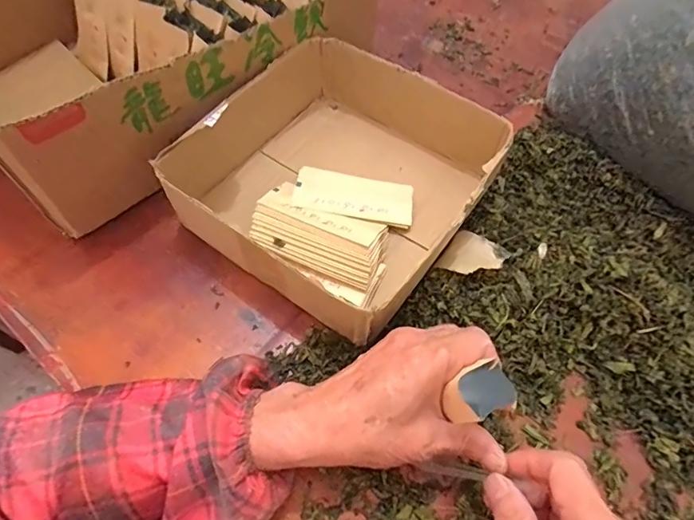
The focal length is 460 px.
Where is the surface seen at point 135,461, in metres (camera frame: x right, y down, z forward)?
(-0.127, 0.121, 0.277)

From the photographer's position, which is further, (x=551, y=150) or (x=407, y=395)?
(x=551, y=150)

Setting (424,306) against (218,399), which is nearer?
(218,399)

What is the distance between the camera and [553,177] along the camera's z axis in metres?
0.459

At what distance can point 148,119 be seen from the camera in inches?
14.72

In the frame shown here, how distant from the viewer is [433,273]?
1.248ft

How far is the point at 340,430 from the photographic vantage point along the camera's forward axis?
27.5 cm

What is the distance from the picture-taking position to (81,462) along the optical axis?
0.277m

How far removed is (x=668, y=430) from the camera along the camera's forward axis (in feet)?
1.140

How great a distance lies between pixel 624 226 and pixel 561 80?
177mm

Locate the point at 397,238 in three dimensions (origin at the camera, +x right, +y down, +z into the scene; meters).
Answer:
(0.046, -0.020, 0.421)

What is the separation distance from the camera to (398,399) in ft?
0.905

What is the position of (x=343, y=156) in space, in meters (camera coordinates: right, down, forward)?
(-0.003, -0.106, 0.476)

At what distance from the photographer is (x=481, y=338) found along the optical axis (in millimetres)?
293

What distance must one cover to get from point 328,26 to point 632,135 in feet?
0.985

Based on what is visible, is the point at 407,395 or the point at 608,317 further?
the point at 608,317

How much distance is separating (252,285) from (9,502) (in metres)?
0.214

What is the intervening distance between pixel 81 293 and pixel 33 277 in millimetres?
48

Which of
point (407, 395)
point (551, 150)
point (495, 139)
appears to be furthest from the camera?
point (551, 150)

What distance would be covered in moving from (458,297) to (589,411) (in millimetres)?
135

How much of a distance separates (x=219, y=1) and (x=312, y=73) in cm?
10.5

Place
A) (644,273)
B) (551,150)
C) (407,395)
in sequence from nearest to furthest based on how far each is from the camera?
(407,395)
(644,273)
(551,150)

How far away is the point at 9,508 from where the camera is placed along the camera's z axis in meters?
0.267
